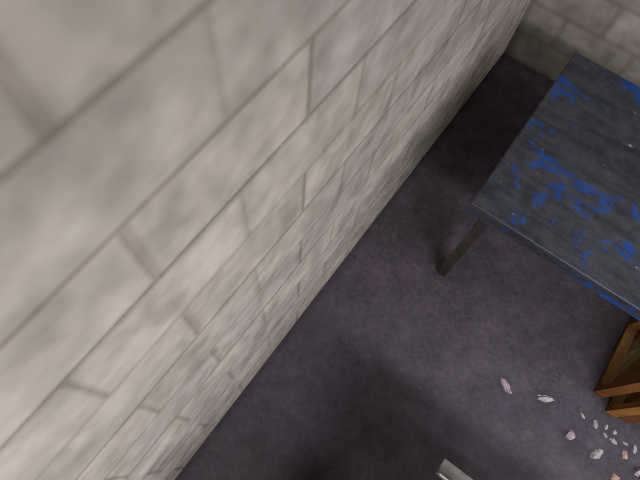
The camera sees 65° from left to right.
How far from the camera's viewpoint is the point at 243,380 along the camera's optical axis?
6.950ft

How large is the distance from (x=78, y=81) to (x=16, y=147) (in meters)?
0.076

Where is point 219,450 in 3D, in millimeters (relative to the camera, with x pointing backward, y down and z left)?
(-2176, 916, 437)

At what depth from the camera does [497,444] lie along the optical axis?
2249 mm

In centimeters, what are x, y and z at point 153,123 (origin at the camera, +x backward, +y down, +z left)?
(-55.4, -12.9, 18.4)

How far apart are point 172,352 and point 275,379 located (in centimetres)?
128.7

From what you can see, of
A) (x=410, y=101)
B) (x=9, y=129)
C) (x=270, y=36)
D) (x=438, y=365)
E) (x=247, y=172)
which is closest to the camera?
(x=9, y=129)

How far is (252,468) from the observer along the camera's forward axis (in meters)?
2.156

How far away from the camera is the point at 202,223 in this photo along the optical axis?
2.696 ft

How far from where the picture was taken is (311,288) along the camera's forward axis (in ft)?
7.242

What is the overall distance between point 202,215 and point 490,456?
78.09 inches

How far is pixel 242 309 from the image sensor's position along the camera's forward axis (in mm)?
1385

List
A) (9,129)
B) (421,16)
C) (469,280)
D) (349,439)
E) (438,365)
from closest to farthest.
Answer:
(9,129) < (421,16) < (349,439) < (438,365) < (469,280)

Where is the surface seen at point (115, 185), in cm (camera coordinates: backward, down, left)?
(-56.2, -6.1, 23.0)

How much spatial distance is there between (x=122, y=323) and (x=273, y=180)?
38.6 centimetres

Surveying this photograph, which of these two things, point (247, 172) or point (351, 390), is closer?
point (247, 172)

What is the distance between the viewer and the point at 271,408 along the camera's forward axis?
225.5cm

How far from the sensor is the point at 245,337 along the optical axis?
64.48 inches

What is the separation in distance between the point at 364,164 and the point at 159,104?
112.3 cm

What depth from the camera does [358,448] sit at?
221.0 centimetres

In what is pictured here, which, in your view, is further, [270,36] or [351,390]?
[351,390]

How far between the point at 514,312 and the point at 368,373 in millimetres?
803

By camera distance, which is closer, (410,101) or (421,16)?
(421,16)
